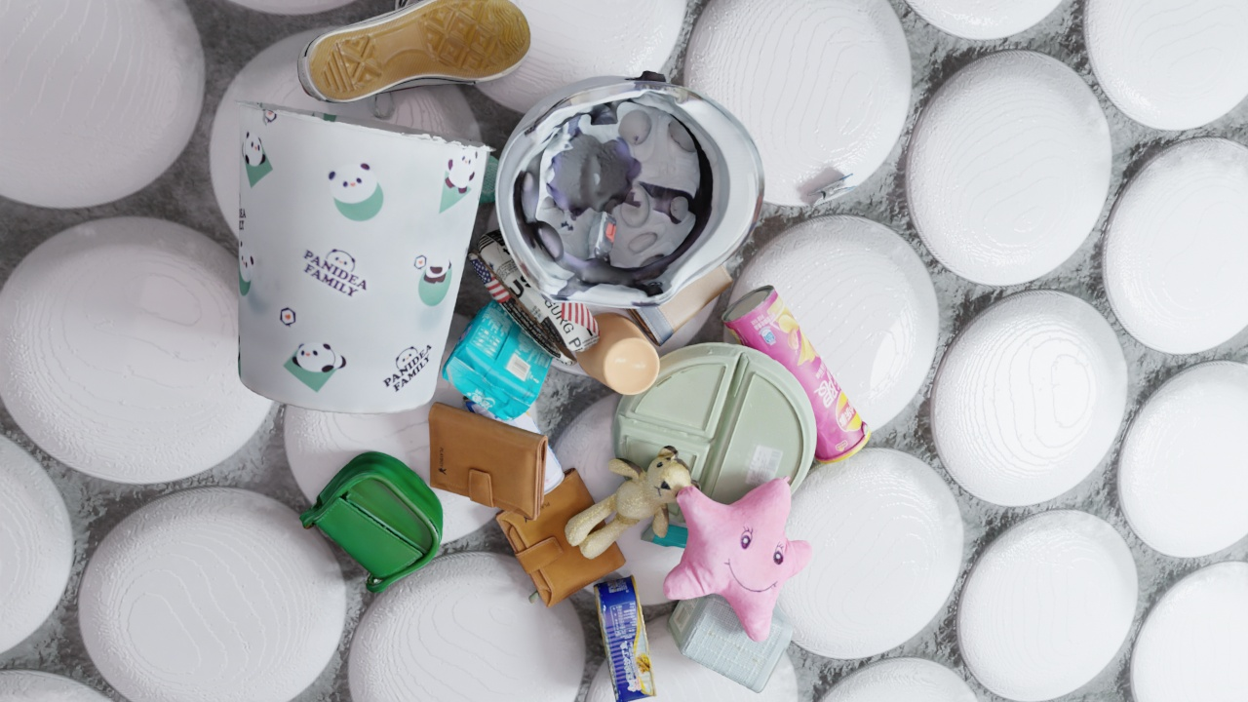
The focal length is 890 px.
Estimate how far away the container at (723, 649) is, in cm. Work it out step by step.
Endpoints: (677, 603), (781, 656)
Physical size ≈ 13.7 cm
Apparent size = √((781 - 677)² + (656 - 603)²) = 117 px
Distance = focal length × physical size / apparent size = 890 × 13.7 / 117 = 104.2 cm
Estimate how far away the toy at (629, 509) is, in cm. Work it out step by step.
Endpoints: (565, 526), (693, 486)
Physical size ≈ 14.8 cm
Apparent size = √((693 - 565)² + (526 - 486)²) = 134 px
Distance = focal length × physical size / apparent size = 890 × 14.8 / 134 = 98.3 cm
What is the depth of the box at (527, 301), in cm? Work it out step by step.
Endpoints: (477, 242), (588, 349)
Physical size ≈ 15.9 cm
Apparent size = √((588 - 477)² + (349 - 242)²) = 154 px
Distance = focal length × physical size / apparent size = 890 × 15.9 / 154 = 91.9 cm
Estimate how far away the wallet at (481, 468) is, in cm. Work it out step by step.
Endpoints: (430, 444), (543, 480)
Physical size ≈ 12.7 cm
Apparent size = √((543 - 430)² + (480 - 444)²) = 119 px
Distance = focal length × physical size / apparent size = 890 × 12.7 / 119 = 95.0 cm
